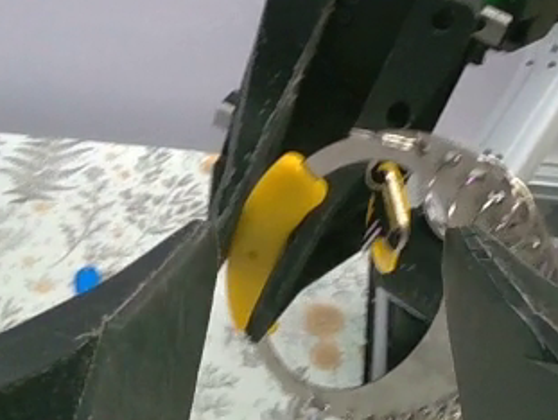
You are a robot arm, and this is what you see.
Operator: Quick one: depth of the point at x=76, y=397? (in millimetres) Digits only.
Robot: 76
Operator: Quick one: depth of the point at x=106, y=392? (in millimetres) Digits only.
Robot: 86
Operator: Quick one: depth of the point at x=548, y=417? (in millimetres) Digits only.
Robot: 80
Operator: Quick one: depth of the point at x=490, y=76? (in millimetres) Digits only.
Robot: 790
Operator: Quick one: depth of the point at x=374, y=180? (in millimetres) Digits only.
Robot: 202
